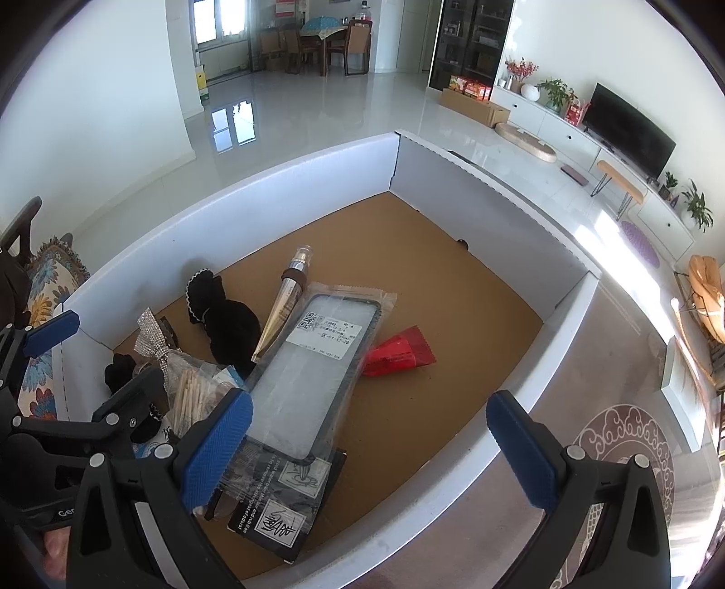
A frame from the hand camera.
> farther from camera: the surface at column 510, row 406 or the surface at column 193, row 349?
The surface at column 193, row 349 is further.
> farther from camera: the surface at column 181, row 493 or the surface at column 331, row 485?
The surface at column 331, row 485 is further.
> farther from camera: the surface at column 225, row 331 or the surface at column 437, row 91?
The surface at column 437, row 91 is further.
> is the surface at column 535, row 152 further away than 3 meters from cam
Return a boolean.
false
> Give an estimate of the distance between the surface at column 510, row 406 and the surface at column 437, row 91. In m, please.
They're about 3.433 meters apart.
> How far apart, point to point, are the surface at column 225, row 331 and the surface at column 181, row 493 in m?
Best guess: 0.192 meters.
